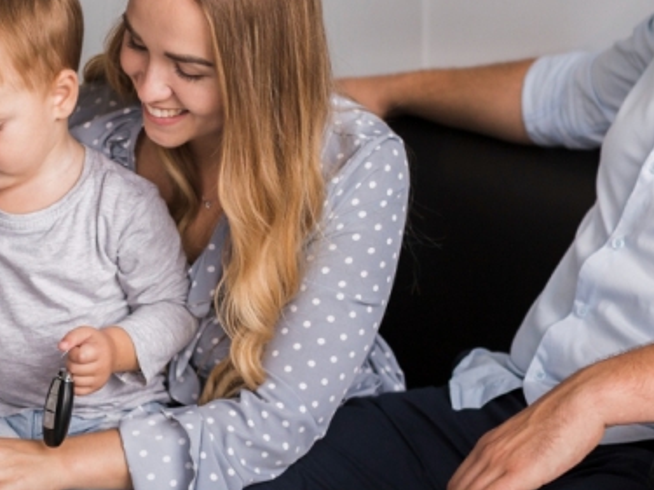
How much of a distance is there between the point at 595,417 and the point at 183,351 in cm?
55

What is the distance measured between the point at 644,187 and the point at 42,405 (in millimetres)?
762

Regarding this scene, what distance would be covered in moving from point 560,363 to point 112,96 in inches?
26.7

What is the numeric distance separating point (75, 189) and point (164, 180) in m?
0.20

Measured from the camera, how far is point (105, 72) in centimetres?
230

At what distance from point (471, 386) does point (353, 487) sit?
0.23m

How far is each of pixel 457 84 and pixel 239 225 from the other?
1.84 feet

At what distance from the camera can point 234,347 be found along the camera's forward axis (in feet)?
6.47

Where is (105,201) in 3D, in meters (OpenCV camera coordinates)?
(-0.26, -0.05, 2.00)

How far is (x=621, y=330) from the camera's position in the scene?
2.07 m

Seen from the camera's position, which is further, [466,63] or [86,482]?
[466,63]

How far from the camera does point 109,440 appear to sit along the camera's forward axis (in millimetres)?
1858

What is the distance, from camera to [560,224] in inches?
89.4

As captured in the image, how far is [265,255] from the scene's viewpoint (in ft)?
6.42

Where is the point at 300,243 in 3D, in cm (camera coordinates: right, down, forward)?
(-3, 0, 200)

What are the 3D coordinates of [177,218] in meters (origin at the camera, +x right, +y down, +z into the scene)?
(-0.19, -0.03, 2.17)

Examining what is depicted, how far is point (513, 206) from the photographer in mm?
2315

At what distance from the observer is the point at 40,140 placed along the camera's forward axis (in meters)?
1.92

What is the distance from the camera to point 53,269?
1974mm

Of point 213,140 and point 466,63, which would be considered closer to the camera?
point 213,140
